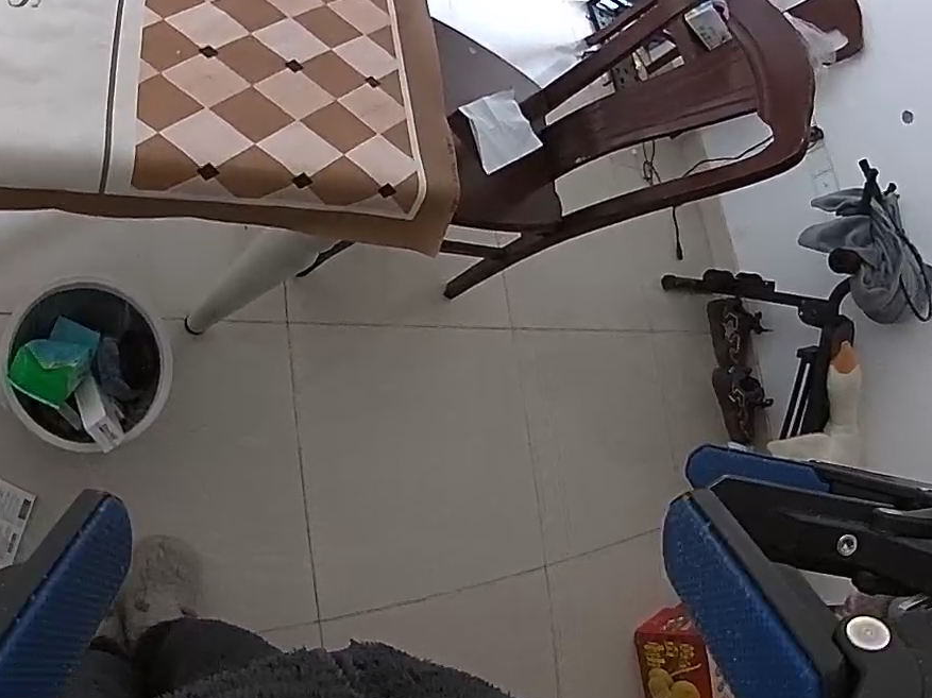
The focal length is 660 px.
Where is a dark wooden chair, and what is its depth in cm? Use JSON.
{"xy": [663, 104], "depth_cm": 101.0}
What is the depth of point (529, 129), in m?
1.153
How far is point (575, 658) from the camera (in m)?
1.345
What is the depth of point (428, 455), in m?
1.314
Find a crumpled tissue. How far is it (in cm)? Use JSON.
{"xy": [500, 130], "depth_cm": 110.5}
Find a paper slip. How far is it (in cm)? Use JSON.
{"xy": [4, 518], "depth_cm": 86.9}
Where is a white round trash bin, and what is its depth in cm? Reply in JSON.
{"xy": [88, 363], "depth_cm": 83.4}
